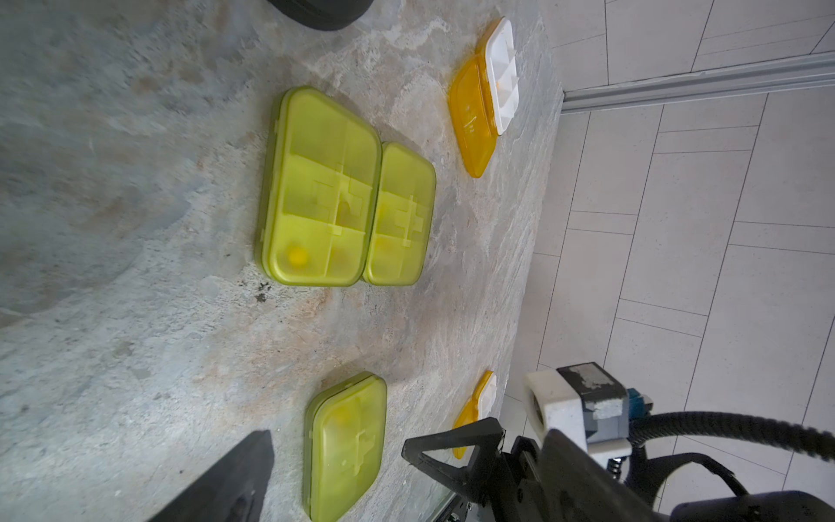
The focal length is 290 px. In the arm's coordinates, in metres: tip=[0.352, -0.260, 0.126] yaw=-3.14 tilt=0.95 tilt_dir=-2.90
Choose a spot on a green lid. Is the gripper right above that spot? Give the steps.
Green lid: pixel (346, 412)
Going straight down, the gripper lands at: (242, 340)
Error right in the image ≈ 0.058 m
Error up in the image ≈ -0.076 m
Image right, in the arm's axes = (cos(yaw), sin(yaw)) = (cos(-3.14), sin(-3.14)) = (-1.000, -0.002)
Image up, in the arm's axes = (-sin(yaw), cos(yaw)) = (0.002, -1.000)
Move = error right × image right + error up × image up = 0.058 × (-1.000, -0.002) + (-0.076) × (0.002, -1.000) = (-0.058, 0.076) m
Target = tip + move = (0.352, -0.260) + (-0.058, 0.076) = (0.294, -0.184) m
Distance to move = √((-0.058)² + 0.076²) = 0.096 m
Lined up (within 0.02 m)? 0.096 ≥ 0.02, so no
